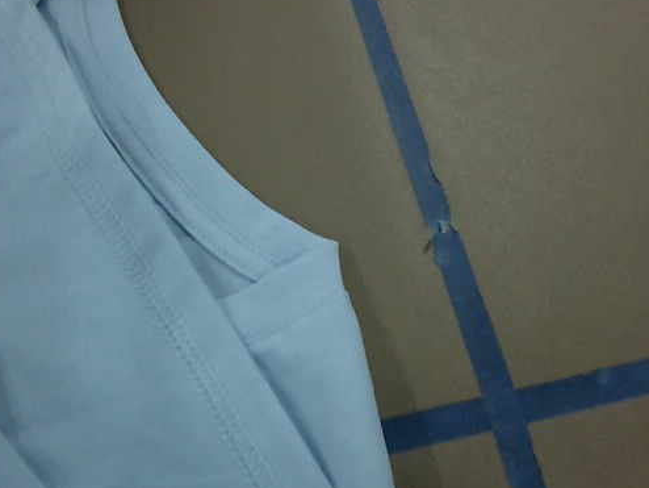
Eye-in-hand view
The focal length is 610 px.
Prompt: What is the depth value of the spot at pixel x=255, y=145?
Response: Roughly 22.2 centimeters from the viewpoint.

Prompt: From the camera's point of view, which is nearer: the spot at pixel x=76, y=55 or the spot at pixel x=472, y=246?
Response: The spot at pixel x=472, y=246 is nearer the lens.

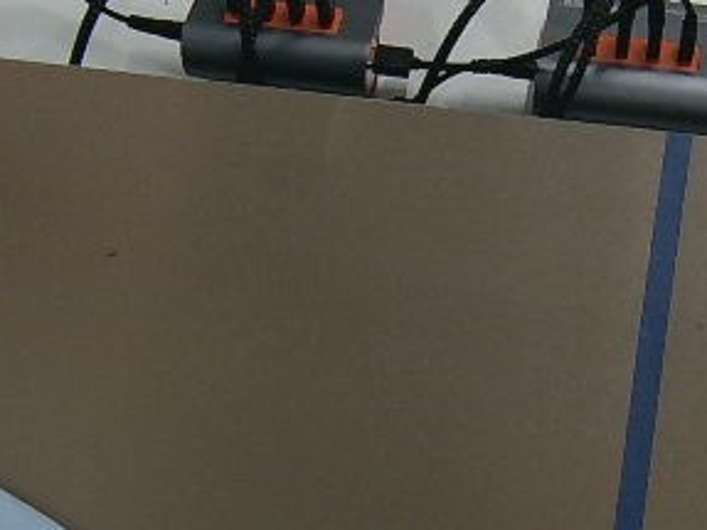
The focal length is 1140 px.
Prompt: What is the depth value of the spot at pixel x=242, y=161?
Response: Roughly 47.1 centimeters from the viewpoint.

